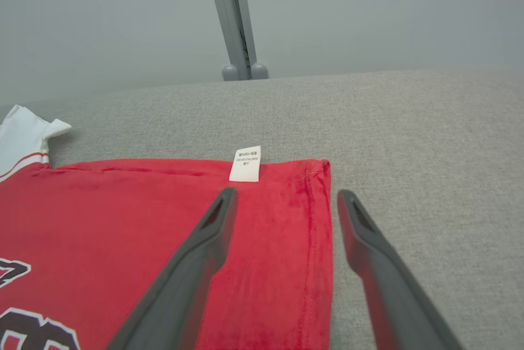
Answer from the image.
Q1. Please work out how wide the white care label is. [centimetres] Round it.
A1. Approximately 2 centimeters

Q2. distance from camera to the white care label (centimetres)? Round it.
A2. Approximately 22 centimeters

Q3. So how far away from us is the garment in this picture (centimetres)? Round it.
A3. Approximately 19 centimeters

